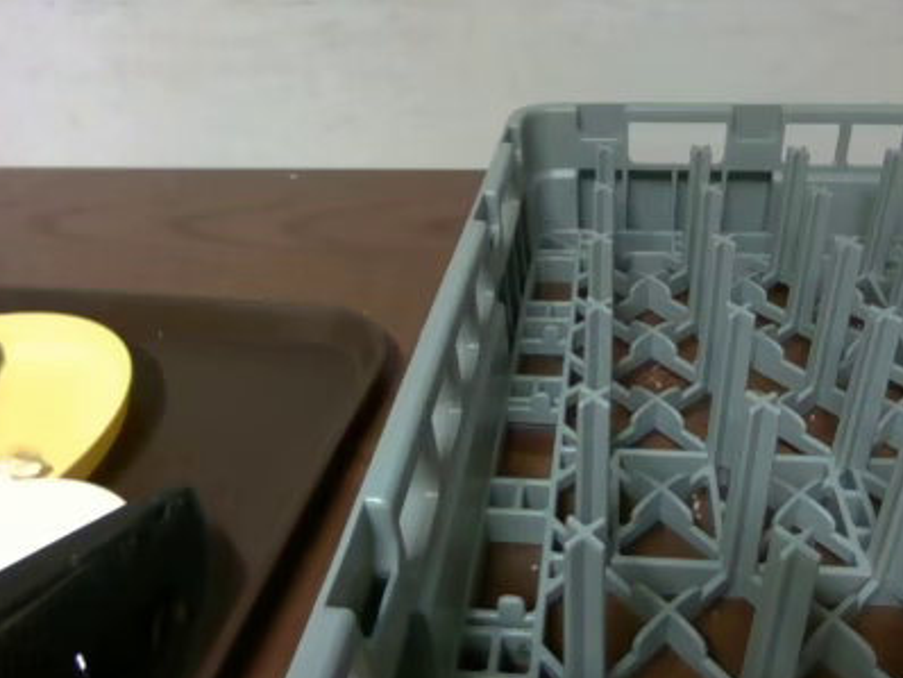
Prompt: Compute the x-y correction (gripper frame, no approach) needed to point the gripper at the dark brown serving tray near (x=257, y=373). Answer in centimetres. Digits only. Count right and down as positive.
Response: (-16.0, 13.8)

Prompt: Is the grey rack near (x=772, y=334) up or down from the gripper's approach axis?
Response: down

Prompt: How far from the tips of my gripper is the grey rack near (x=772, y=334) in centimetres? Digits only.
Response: 31.2

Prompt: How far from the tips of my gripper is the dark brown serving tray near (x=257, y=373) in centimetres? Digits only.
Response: 33.6

